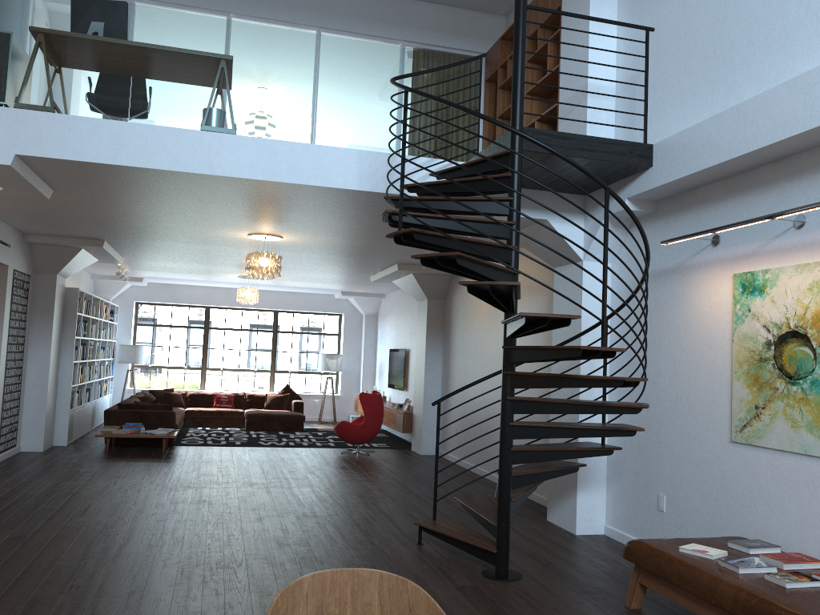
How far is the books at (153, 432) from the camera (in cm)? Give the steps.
Edges: (141, 431), (170, 432)
Actual size ≈ 44.3 cm
Apparent size = √((170 - 141)² + (432 - 431)²) = 29 px
Focal length ≈ 710 px
Distance from the camera = focal length × actual size / apparent size = 710 × 44.3 / 29 = 1084.6 cm
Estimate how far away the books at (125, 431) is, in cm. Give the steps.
Edges: (112, 431), (140, 431)
Actual size ≈ 41.1 cm
Apparent size = 140 - 112 = 28 px
Distance from the camera = focal length × actual size / apparent size = 710 × 41.1 / 28 = 1042.2 cm
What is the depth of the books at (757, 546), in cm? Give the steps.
Edges: (728, 546), (780, 546)
Actual size ≈ 32.8 cm
Apparent size = 780 - 728 = 52 px
Distance from the camera = focal length × actual size / apparent size = 710 × 32.8 / 52 = 447.8 cm
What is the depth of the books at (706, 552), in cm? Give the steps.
Edges: (680, 546), (726, 556)
Actual size ≈ 28.6 cm
Apparent size = √((726 - 680)² + (556 - 546)²) = 47 px
Distance from the camera = focal length × actual size / apparent size = 710 × 28.6 / 47 = 432.0 cm
